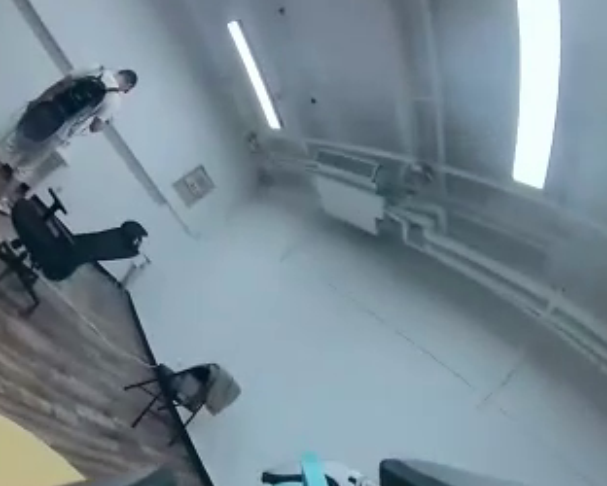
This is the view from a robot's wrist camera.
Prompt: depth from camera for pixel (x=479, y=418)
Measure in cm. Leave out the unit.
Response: 198.7

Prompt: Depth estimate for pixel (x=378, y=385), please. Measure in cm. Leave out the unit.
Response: 246.7

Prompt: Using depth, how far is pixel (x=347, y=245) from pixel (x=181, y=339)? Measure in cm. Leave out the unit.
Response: 257.2

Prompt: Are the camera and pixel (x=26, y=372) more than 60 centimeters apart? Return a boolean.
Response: True

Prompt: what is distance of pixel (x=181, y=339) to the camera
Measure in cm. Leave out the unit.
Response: 355.7

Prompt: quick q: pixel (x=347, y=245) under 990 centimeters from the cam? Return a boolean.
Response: True

